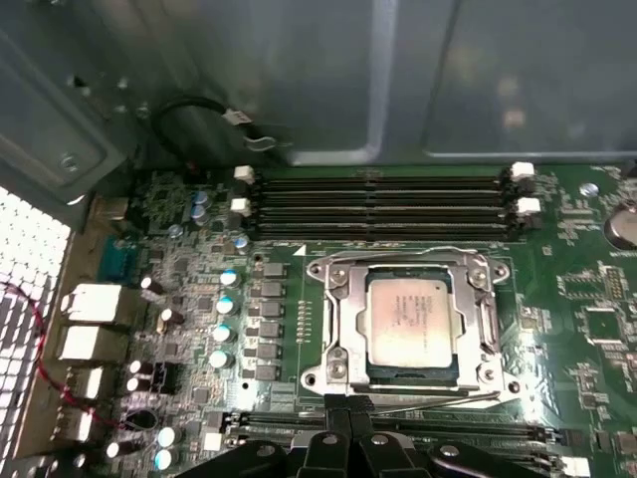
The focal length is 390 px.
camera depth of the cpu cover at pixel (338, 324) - 0.193 meters.
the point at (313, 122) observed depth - 0.203 meters.
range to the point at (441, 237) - 0.207 meters.
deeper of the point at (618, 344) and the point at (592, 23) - The point at (618, 344).
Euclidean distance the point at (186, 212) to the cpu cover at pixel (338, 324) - 0.110 meters.
